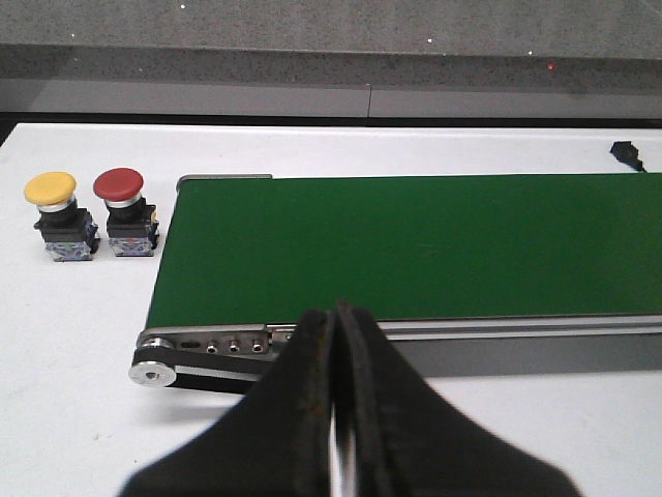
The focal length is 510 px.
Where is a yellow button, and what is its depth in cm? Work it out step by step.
Pixel: (49, 188)
Opposite edges: (25, 188), (73, 188)
Apparent size = 73 - 25 = 48 px
Real size ~ 3.7 cm
Distance = focal length * real size / apparent size = 510 * 3.7 / 48 = 39.3 cm
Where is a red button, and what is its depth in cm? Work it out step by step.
Pixel: (120, 183)
Opposite edges: (94, 184), (142, 184)
Apparent size = 142 - 94 = 48 px
Real size ~ 3.7 cm
Distance = focal length * real size / apparent size = 510 * 3.7 / 48 = 39.3 cm
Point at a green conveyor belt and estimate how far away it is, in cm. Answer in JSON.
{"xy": [261, 251], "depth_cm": 37.3}
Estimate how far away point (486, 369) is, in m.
0.383
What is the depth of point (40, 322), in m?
0.403
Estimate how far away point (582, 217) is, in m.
0.409
